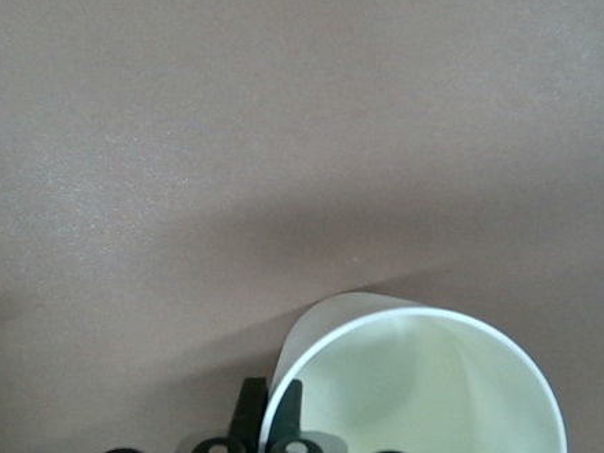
Query: point (x=372, y=271) further than 0.45 m from cam
Write 1 for yes and 0 for no.
Result: 0
Query: Estimate the distance between the camera and point (x=126, y=405). Measure in m. Digits only.
Result: 0.203
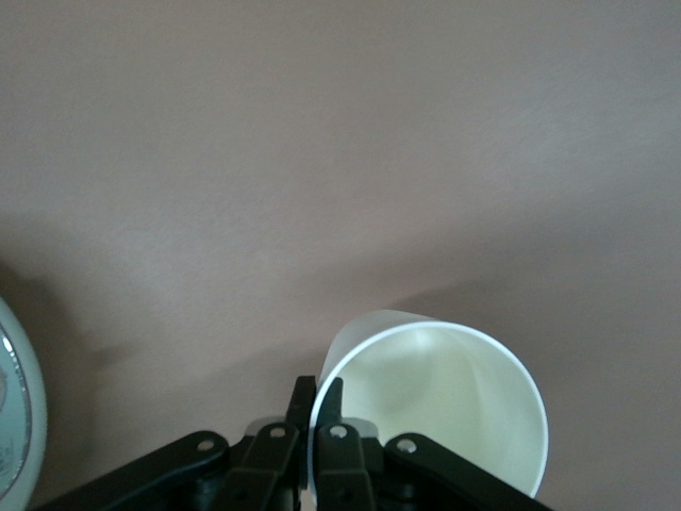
Query: point (x=231, y=193) further than 0.5 m from cam
Write 1 for yes and 0 for no.
Result: 0
Query: Estimate the distance between the camera and point (x=88, y=332). Measure in m. Digits only.
Result: 0.279
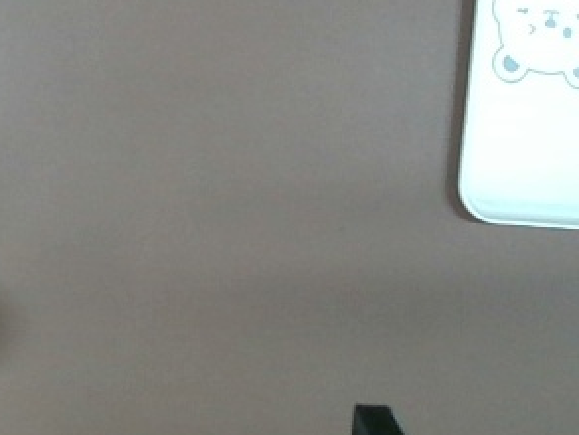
Query: point (x=115, y=91) further than 0.9 m from cam
Write 1 for yes and 0 for no.
Result: 0
Query: Estimate the distance between the camera and point (x=441, y=364). Measure in m. Digits only.
Result: 0.679
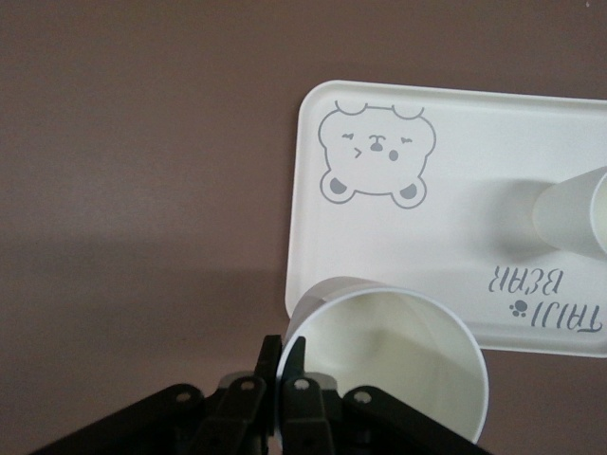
Query: point (x=77, y=209) further than 0.17 m from cam
Write 1 for yes and 0 for no.
Result: 1
Query: Estimate the distance between the camera and point (x=298, y=114). Measure in m. Digits only.
Result: 0.326
